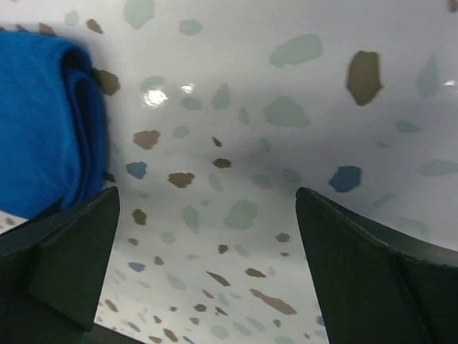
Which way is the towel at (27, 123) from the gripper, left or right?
Left
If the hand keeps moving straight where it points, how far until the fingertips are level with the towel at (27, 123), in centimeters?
About 7.0 cm
